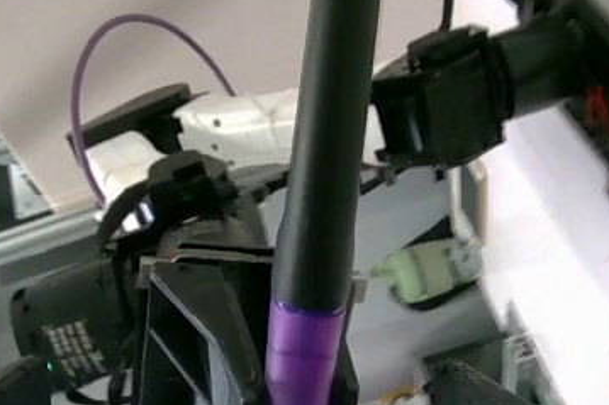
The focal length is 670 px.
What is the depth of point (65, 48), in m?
0.708
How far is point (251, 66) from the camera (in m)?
0.771
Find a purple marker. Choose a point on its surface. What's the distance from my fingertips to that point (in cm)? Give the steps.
Where the fingertips would meet: pixel (239, 370), depth ≈ 14.9 cm
Purple marker: pixel (312, 255), depth ≈ 12.7 cm
Forward = object depth - fingertip depth = 12.7 - 14.9 = -2.2 cm
Right of the fingertips ≈ 1.5 cm
Down from the fingertips ≈ -2.5 cm
Straight-line distance = √(forward² + right² + down²) = √((-2.2)² + 1.5² + (-2.5)²) = 3.7 cm
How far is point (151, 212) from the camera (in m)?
0.350
